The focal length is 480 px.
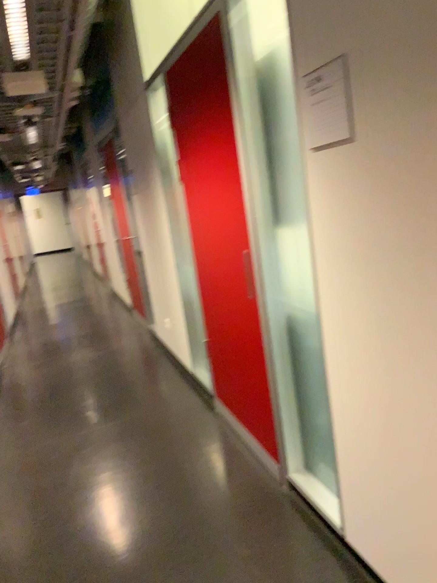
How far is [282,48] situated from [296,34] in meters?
0.20

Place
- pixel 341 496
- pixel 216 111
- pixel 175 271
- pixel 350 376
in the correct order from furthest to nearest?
pixel 175 271 → pixel 216 111 → pixel 341 496 → pixel 350 376

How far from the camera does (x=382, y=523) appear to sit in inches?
61.7

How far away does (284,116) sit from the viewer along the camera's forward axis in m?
1.88

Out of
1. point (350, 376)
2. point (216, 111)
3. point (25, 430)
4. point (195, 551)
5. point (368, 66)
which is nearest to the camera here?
point (368, 66)

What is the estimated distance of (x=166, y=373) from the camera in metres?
4.00

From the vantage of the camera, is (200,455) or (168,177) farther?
(168,177)

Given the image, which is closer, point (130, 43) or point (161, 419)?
point (161, 419)

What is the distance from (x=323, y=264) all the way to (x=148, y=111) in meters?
2.44

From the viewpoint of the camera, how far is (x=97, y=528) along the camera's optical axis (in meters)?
2.18

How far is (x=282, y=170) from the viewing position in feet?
6.42

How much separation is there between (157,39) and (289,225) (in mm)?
2143

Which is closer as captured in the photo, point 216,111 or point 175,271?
point 216,111

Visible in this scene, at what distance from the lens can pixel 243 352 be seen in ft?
8.39

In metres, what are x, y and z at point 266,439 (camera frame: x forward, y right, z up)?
(2.52, 0.25, -0.80)

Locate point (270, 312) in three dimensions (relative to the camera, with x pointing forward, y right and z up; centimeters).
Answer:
(211, 23, -12)

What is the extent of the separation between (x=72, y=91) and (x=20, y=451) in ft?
8.41

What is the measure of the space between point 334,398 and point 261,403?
0.82 metres

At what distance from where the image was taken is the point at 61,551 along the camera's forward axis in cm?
206

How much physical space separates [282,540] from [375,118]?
1.63 m

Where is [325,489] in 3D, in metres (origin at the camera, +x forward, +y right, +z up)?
(1.99, 0.44, -0.84)

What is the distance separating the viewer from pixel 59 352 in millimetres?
4910

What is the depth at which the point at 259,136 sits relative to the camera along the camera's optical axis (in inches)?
77.5
